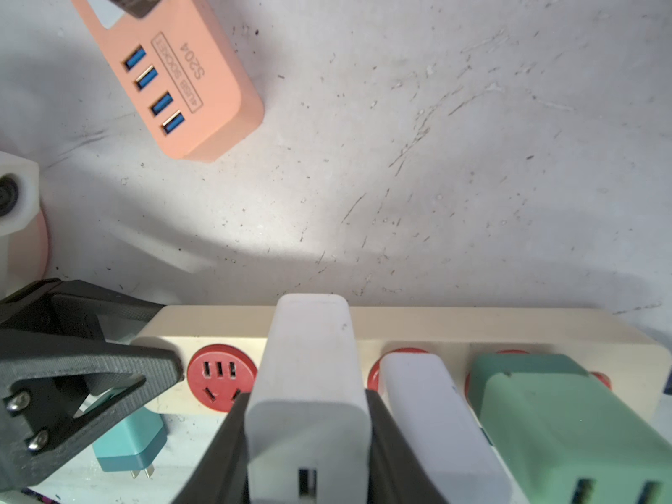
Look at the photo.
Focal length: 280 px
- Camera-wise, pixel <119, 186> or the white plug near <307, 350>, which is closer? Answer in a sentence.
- Depth-wise, of pixel <119, 186> and the white plug near <307, 350>, the nearer is the white plug near <307, 350>.
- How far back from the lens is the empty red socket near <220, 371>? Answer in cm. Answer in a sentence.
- Relative to the camera, the empty red socket near <220, 371> sits at a depth of 13.5 centimeters.
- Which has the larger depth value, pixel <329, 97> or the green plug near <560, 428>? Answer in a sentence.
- Of pixel <329, 97> and the green plug near <560, 428>, the more distant from the viewpoint is pixel <329, 97>.
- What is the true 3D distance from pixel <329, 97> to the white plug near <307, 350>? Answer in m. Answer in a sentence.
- The direct distance between pixel <329, 97> and the white plug near <307, 350> works out to 0.119 meters.
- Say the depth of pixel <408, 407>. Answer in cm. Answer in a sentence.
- From the viewpoint of this photo, pixel <408, 407> is 10.1 centimeters away.
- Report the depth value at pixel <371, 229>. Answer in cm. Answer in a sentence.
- The camera sees pixel <371, 229> at a depth of 16.2 centimeters.
